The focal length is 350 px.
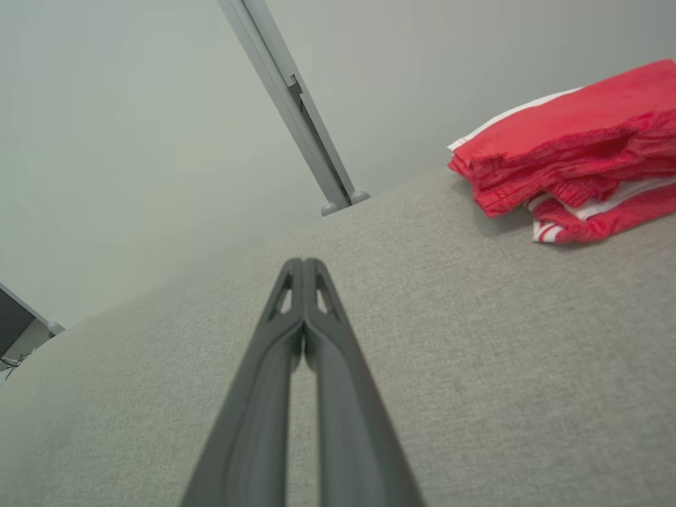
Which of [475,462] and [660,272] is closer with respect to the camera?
[475,462]

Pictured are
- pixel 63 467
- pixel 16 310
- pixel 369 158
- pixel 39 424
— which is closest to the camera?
pixel 63 467

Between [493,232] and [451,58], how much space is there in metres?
0.445

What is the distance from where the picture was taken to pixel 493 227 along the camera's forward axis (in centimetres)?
28.3

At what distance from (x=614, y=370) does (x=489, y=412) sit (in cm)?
6.2

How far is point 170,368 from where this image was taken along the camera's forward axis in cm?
31.7

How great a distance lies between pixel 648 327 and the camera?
0.181 metres

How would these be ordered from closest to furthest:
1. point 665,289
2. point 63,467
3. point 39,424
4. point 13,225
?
point 665,289 → point 63,467 → point 39,424 → point 13,225

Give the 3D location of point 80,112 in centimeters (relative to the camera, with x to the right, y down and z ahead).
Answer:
(-51.3, -28.3, 63.2)

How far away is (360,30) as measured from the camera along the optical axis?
0.563m

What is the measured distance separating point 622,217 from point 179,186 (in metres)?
0.740

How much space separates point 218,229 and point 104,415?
0.538 metres

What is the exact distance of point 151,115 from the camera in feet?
2.094

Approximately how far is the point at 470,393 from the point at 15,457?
1.474 ft

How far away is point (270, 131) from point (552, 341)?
600 mm

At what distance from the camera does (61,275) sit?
89.5 centimetres

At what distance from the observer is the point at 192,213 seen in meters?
0.771

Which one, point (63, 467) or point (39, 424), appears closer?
point (63, 467)

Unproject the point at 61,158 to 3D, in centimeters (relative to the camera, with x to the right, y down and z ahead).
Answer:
(-60.2, -20.9, 68.9)

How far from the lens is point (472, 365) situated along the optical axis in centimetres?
20.2

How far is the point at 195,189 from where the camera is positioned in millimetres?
733

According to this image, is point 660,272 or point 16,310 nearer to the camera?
point 660,272

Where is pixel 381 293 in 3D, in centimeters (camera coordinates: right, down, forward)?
(3.4, 3.2, 27.6)
